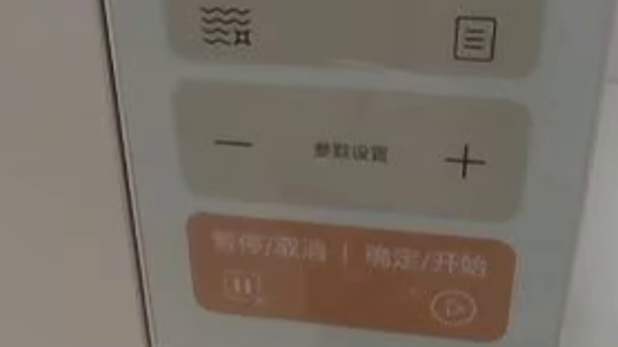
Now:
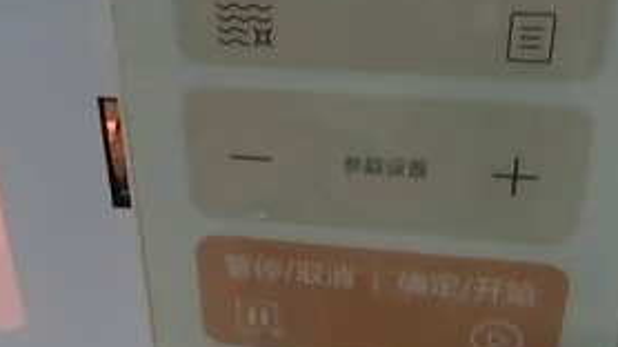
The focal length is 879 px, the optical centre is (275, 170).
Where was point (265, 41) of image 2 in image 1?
[244, 40]
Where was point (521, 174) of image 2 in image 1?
[470, 159]
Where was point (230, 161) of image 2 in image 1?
[215, 146]
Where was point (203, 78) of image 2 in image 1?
[190, 73]
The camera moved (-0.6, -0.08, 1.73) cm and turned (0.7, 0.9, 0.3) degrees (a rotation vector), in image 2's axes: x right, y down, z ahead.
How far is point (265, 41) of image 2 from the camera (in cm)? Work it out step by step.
Match in image 1: (244, 40)
Lens distortion: small
Corrected for the turn = (244, 40) rotated by (-0.7, -0.9, -0.3) degrees = (230, 51)
Disparity in x = 230 − 265 = -35 px
Pixels from centre = 230 − 275 = -45 px
Depth = (focal length × move right − pixels from centre × move ahead) / disparity = (879 × (-0.6) − (-45) × 1.73) / (-35) = (-527.4 − (-77.85)) / (-35) = -449.55 / (-35) = 12.8 cm
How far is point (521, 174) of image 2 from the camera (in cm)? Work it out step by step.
Match in image 1: (470, 159)
Lens distortion: small
Corrected for the turn = (470, 159) rotated by (-0.7, -0.9, -0.3) degrees = (456, 169)
Disparity in x = 456 − 521 = -65 px
Pixels from centre = 456 − 275 = 181 px
Depth = (focal length × move right − pixels from centre × move ahead) / disparity = (879 × (-0.6) − 181 × 1.73) / (-65) = (-527.4 − 313.13) / (-65) = -840.53 / (-65) = 12.9 cm
